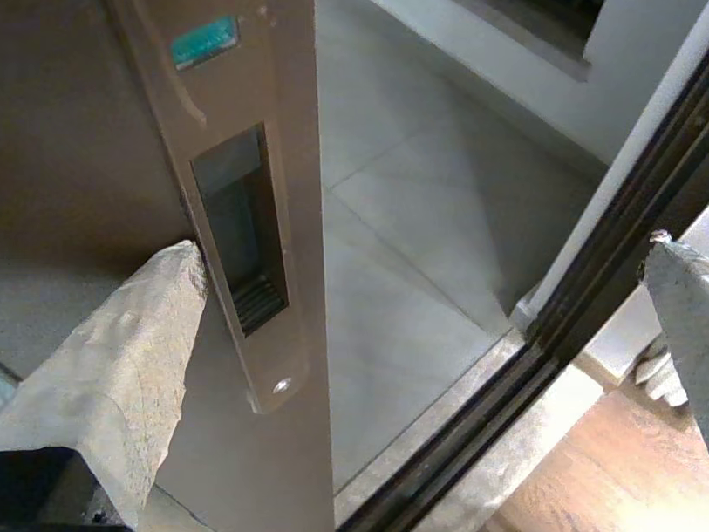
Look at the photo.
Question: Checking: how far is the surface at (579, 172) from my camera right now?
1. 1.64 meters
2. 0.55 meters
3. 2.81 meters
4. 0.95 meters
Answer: 1

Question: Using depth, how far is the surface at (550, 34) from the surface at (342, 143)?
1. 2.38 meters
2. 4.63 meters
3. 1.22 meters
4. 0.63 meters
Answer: 4

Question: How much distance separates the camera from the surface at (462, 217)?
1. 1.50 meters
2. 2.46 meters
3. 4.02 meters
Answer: 1

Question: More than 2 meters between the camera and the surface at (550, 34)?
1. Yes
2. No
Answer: 2

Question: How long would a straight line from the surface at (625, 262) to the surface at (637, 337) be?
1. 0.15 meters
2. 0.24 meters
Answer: 2

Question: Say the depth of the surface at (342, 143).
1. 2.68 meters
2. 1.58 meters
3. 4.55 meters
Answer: 2

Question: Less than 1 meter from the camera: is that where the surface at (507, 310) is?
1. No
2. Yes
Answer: 1

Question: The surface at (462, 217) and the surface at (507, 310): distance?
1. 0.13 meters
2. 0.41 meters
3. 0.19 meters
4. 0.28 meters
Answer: 4

